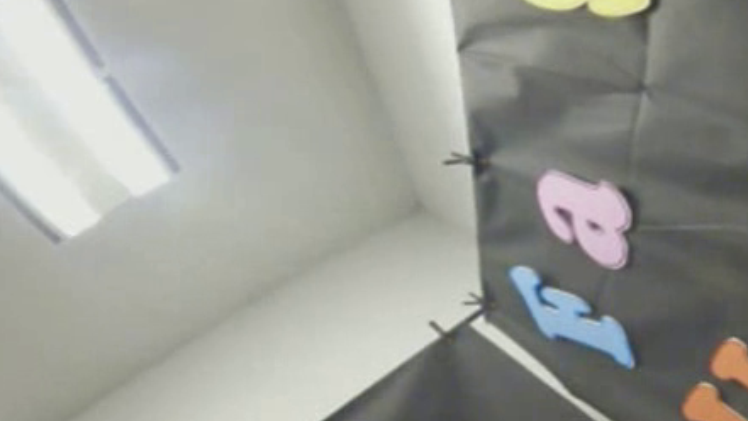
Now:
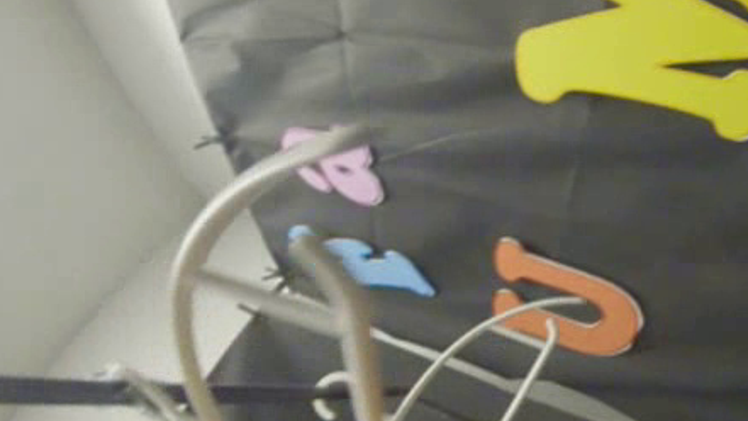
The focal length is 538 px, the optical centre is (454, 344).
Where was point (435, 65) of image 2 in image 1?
[736, 148]
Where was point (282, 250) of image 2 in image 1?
[494, 282]
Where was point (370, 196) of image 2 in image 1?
[612, 259]
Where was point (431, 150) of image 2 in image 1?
[696, 233]
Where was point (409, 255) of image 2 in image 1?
[626, 325]
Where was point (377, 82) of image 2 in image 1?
[665, 149]
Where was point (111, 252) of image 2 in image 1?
[317, 230]
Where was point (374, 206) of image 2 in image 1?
[611, 269]
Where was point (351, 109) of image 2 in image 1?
[626, 169]
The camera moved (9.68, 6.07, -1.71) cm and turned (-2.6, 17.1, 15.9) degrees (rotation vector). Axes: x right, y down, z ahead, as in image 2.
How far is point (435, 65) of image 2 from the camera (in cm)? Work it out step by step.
In image 1: (736, 148)
Lens distortion: too large to triangulate
Depth by eye ≈ 60.0 cm
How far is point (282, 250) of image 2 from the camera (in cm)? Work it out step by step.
In image 1: (494, 282)
Lens distortion: too large to triangulate
Depth by eye ≈ 131.7 cm
